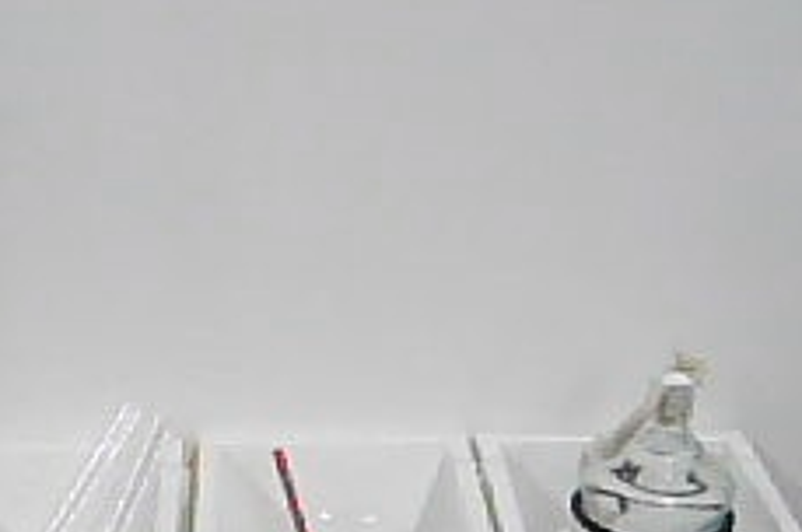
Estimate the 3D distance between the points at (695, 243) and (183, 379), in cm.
29.2
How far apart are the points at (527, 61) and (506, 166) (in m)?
0.056
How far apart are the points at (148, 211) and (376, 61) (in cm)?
14.5
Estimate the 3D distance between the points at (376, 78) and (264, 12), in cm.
6.8
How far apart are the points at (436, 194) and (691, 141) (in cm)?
13.9
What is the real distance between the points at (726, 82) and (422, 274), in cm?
19.0
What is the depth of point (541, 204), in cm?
93.3
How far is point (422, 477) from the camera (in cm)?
98.4
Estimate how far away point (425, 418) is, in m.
0.982
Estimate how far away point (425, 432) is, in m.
0.982
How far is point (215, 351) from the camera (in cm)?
96.0
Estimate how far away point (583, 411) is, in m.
0.980
